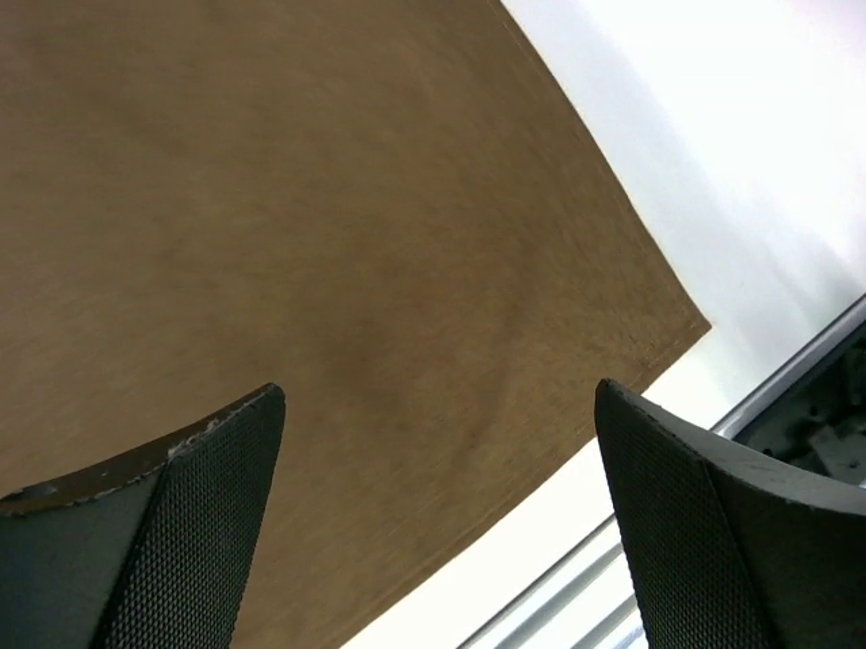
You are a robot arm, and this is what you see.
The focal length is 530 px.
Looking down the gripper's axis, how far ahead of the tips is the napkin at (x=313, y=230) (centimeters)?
15.1 cm
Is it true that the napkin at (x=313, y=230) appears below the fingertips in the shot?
no
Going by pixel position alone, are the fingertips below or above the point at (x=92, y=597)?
above
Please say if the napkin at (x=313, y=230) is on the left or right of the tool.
left
